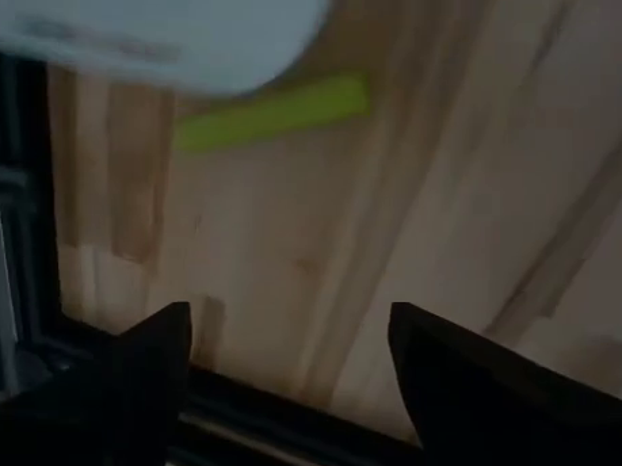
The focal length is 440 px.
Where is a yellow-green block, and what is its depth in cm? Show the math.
Pixel: (327, 100)
Edge pixels: (173, 142), (366, 90)
Apparent span = sqrt((366 - 173)**2 + (142 - 90)**2) = 200 px
Actual span ~ 7.8 cm
Depth = focal length * actual span / apparent span = 440 * 7.8 / 200 = 17.2 cm
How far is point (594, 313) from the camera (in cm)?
18.4
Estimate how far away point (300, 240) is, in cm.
21.1
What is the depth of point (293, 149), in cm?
19.2
